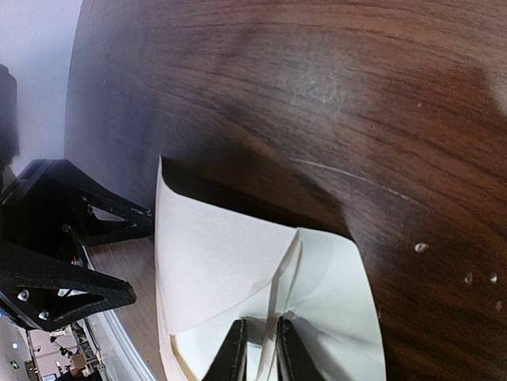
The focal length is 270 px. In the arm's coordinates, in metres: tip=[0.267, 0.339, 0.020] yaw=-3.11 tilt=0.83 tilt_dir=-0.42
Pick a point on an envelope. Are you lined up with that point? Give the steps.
Envelope: pixel (230, 262)
Spot straight below the gripper: (261, 332)
Gap right in the image: about -0.017 m
Gap up in the image: about 0.026 m
Image right, in the arm's axes = (cos(yaw), sin(yaw)) = (cos(-3.11), sin(-3.11)) = (-1.000, -0.032)
Image up, in the arm's axes = (-sin(yaw), cos(yaw)) = (0.032, -1.000)
Move = gap right * image right + gap up * image up = -0.017 * (-1.000, -0.032) + 0.026 * (0.032, -1.000) = (0.018, -0.025) m
New position = tip + move = (0.267, 0.339) + (0.018, -0.025) = (0.285, 0.314) m
Distance to move = sqrt(0.018^2 + (-0.025)^2) = 0.031 m
Lined up (within 0.02 m)? 0.031 >= 0.02, so no
